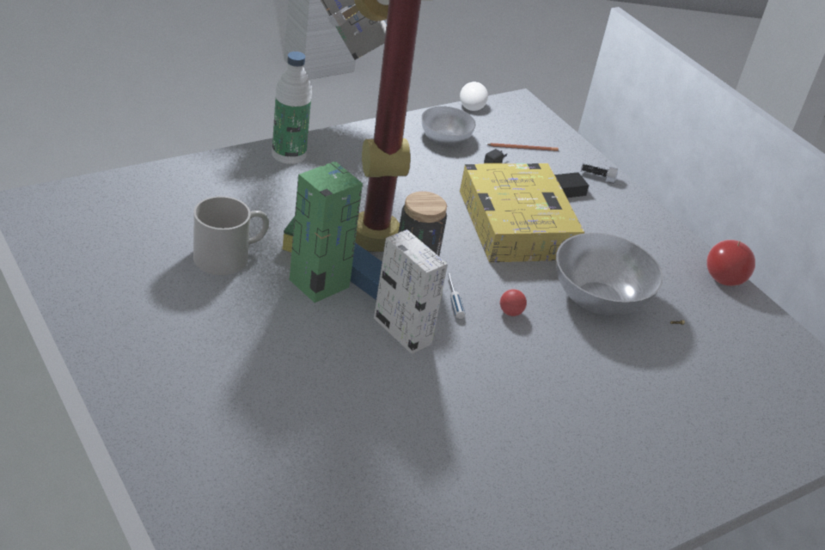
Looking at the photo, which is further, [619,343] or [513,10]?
[513,10]

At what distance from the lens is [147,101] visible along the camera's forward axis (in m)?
3.62

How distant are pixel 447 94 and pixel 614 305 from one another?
7.669 ft

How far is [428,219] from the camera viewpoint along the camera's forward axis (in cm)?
168.7

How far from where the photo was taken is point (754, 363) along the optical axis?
5.694 ft

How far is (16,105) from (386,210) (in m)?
2.15

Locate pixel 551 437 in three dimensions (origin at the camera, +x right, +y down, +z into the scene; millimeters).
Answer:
(196, 230, 1552)

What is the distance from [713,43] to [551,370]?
3272 millimetres

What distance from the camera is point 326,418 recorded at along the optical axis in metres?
1.52

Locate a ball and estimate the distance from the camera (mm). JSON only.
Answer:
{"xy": [473, 96], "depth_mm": 2182}

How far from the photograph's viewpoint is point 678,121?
2.24 m

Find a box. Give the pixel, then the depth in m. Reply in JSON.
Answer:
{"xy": [325, 230], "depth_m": 1.619}

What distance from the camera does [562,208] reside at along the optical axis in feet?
6.20

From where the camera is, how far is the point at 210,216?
1748mm

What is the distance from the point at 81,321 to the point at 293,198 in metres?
0.46

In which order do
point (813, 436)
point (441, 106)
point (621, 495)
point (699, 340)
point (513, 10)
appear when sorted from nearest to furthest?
1. point (621, 495)
2. point (813, 436)
3. point (699, 340)
4. point (441, 106)
5. point (513, 10)

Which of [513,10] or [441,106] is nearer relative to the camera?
[441,106]

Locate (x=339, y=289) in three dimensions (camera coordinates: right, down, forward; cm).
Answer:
(-11.6, 2.2, 172.6)

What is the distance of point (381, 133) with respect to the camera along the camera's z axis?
5.578 feet
